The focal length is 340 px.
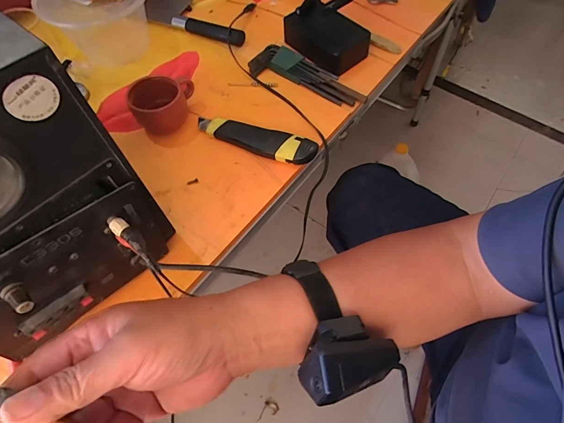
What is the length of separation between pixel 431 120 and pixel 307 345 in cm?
105.4

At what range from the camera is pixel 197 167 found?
1.426 feet

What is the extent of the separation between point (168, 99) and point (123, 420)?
1.216ft

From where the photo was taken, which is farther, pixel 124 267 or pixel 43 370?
pixel 124 267

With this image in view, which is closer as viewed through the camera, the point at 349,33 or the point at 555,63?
the point at 349,33

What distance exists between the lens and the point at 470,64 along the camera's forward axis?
43.96 inches

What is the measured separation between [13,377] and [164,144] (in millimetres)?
303

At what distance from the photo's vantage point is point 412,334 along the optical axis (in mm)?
274

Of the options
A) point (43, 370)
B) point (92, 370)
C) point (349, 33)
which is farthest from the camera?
point (349, 33)

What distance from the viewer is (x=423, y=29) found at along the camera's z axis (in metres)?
0.546

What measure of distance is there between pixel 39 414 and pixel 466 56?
135.2 cm

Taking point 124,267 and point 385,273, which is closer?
point 385,273

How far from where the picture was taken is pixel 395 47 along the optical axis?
510 millimetres

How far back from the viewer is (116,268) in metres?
0.330

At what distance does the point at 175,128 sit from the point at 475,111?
3.438 ft

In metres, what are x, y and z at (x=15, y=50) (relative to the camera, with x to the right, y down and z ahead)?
(-0.141, -0.086, 0.198)

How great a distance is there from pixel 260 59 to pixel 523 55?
1.110 m

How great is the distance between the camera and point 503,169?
1.006 metres

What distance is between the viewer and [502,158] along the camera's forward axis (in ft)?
3.353

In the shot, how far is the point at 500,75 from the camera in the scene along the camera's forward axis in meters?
1.109

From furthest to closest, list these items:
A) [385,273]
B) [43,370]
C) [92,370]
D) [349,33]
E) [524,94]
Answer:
[524,94] → [349,33] → [385,273] → [43,370] → [92,370]

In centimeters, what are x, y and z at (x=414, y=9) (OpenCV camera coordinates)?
(22.8, -34.5, 56.9)

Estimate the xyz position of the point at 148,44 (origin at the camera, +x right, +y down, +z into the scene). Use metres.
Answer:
(-0.202, -0.255, 0.549)
